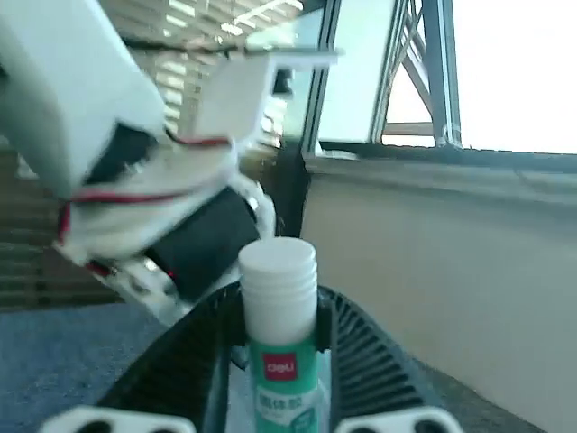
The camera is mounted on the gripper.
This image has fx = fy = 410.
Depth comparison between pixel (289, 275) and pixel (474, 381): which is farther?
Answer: Pixel (474, 381)
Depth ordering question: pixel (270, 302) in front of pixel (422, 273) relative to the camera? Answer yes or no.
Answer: Yes
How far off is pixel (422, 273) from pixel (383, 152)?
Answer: Around 18.1 cm
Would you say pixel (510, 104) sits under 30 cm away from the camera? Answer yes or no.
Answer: No
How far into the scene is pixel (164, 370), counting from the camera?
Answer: Around 8.8 cm
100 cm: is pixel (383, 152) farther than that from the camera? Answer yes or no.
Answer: No
